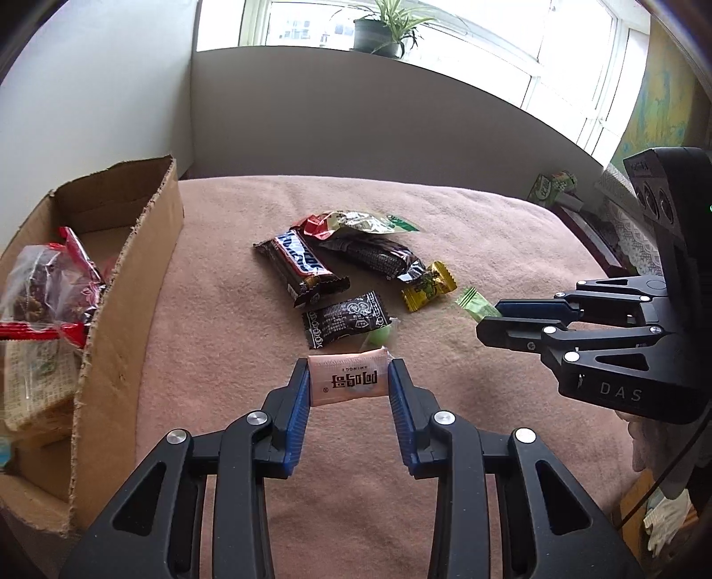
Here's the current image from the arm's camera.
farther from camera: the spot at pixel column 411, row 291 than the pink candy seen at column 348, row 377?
Yes.
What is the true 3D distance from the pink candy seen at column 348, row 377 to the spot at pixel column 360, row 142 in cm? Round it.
68 cm.
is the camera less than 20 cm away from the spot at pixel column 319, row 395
Yes.
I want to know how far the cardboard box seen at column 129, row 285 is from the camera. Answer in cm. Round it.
11 cm.
